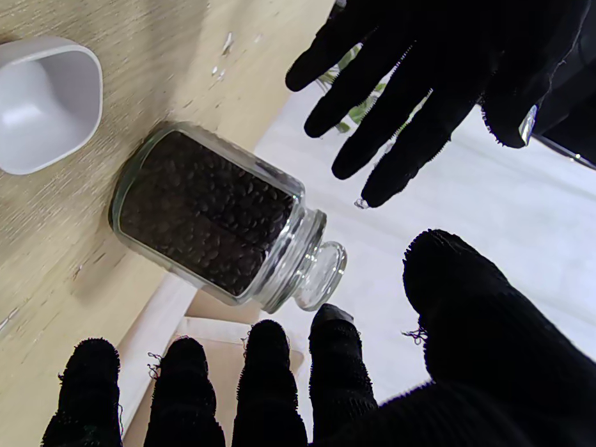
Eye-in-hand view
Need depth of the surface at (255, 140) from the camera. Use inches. 30.1
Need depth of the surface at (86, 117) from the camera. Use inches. 5.1
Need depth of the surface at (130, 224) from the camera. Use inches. 9.4
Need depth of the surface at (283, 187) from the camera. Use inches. 10.1
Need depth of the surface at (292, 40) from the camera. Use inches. 22.3
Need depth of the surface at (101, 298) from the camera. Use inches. 12.7
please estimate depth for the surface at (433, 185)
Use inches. 37.4
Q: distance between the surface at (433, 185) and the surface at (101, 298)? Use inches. 33.2
